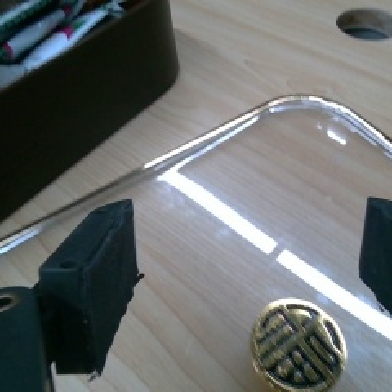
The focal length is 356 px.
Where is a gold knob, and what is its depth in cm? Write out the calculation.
Pixel: (297, 342)
Edge pixels: (250, 345), (345, 345)
Size in the image = 345 − 250 = 95 px
Actual size ≈ 3.2 cm
Depth = focal length × actual size ÷ size in the image = 356 × 3.2 ÷ 95 = 12.0 cm
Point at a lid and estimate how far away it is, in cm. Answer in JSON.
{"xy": [330, 164], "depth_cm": 20.6}
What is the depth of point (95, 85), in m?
0.199
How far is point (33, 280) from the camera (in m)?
0.172
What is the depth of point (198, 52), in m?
0.277
